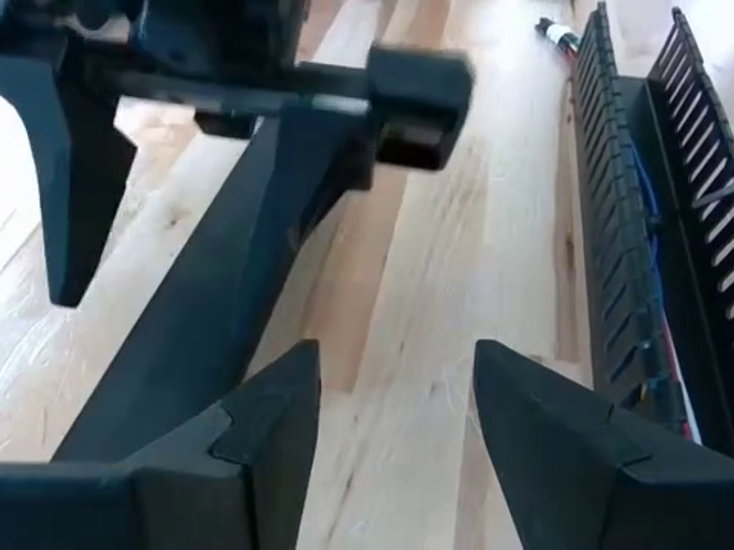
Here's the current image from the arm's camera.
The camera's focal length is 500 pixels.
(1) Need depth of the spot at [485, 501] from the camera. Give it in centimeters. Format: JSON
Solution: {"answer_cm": 16.8}
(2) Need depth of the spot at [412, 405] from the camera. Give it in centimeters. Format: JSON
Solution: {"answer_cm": 18.9}
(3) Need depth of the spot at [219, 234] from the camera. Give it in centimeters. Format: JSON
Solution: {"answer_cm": 23.8}
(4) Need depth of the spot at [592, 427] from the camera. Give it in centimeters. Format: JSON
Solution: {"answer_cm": 6.8}
